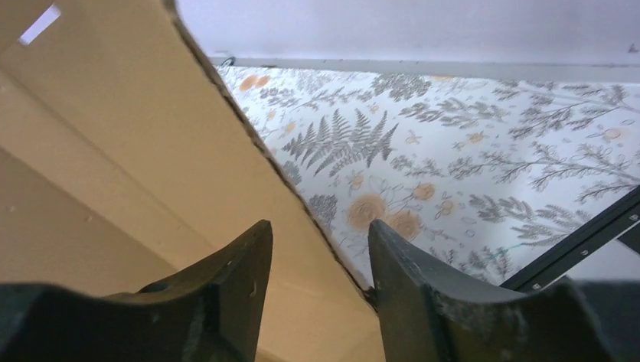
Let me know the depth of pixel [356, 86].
0.434 m from the camera.
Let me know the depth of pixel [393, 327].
0.095 m from the camera.
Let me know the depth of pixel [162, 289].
0.070 m from the camera.
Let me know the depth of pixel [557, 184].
0.247 m from the camera.
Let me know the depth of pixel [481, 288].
0.069 m from the camera.
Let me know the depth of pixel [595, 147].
0.248 m from the camera.
